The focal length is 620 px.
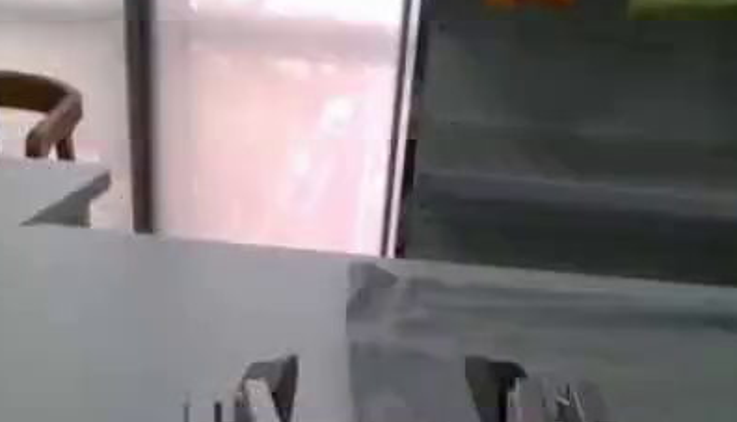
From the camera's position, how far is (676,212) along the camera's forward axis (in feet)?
3.406

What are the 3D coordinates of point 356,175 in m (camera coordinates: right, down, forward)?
(-0.034, -0.094, 1.644)

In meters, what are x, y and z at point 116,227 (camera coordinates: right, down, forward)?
(-0.740, 0.049, 1.770)

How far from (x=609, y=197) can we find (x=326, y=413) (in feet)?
2.743

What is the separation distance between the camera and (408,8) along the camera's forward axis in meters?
1.351

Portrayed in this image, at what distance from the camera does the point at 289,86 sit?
62.61 inches

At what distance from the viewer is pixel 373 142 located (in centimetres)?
160.5

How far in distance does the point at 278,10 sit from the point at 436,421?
1387mm

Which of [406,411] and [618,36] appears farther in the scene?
[618,36]

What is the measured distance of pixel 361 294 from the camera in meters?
0.448

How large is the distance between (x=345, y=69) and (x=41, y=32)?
830 millimetres

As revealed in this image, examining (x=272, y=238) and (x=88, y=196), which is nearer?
(x=88, y=196)

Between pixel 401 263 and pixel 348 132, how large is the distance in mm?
1131

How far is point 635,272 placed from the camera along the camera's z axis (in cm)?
146.0

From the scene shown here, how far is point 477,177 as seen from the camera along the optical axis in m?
1.032

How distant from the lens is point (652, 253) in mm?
1444

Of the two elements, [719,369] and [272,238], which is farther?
[272,238]

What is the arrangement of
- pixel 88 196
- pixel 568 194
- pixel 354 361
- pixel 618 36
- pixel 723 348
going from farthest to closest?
pixel 618 36 → pixel 568 194 → pixel 88 196 → pixel 723 348 → pixel 354 361

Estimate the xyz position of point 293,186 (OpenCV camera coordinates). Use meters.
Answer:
(-0.207, -0.065, 1.674)

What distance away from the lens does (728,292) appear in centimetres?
51.5

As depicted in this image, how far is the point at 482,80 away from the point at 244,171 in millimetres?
694

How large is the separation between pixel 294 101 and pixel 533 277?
46.83 inches

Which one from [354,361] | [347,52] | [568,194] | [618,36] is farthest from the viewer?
[347,52]
